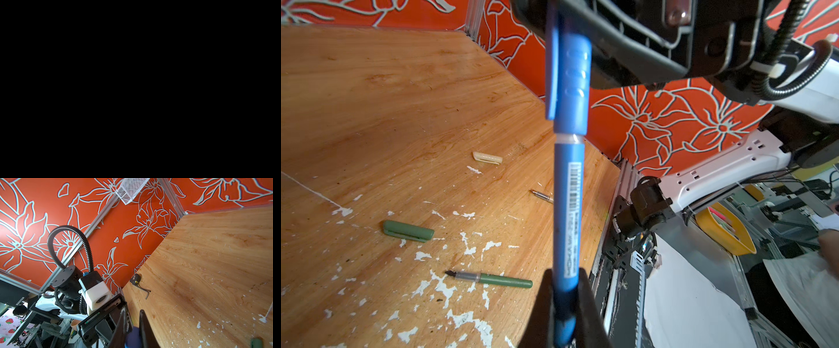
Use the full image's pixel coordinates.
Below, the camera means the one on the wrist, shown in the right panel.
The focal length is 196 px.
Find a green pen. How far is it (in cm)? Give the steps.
Pixel: (492, 279)
Opposite edges: (446, 273), (532, 285)
Size in pixels = √((532 − 446)² + (285 − 273)²) = 87 px
True size ≈ 12.4 cm
Distance = focal length × true size / size in pixels = 196 × 12.4 / 87 = 27.9 cm
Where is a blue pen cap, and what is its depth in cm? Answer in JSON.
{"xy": [572, 76], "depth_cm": 6.9}
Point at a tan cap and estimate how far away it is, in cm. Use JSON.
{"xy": [487, 157], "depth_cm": 40.4}
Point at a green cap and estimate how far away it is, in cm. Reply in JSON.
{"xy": [408, 230], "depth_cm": 26.3}
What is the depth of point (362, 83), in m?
0.365
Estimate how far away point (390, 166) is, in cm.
30.7
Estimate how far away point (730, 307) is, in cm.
54.6
